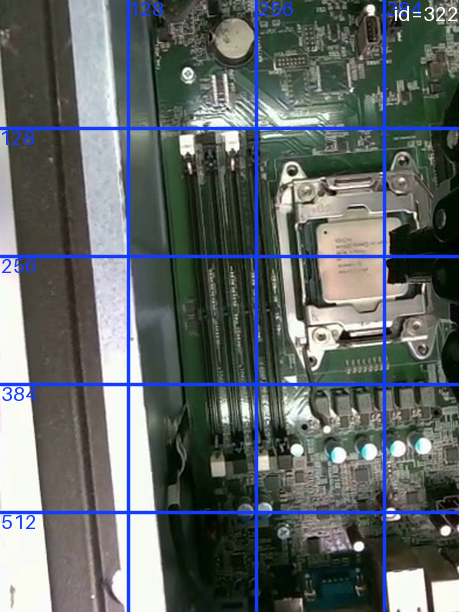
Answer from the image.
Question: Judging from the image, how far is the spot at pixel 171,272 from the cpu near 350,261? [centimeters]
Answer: 8.6 centimeters

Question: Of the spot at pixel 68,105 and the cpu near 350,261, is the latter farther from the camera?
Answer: yep

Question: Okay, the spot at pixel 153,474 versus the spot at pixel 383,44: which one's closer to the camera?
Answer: the spot at pixel 153,474

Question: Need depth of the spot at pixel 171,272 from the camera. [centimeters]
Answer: 21.9 centimeters

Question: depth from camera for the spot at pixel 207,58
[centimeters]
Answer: 22.3 centimeters

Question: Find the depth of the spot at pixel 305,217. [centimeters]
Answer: 21.9 centimeters

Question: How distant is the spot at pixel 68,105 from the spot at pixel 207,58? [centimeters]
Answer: 17.2 centimeters

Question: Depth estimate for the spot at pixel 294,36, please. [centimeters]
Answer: 22.4 centimeters

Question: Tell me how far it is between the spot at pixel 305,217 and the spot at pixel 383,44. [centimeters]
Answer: 9.8 centimeters

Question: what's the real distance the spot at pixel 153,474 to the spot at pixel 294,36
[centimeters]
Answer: 22.2 centimeters

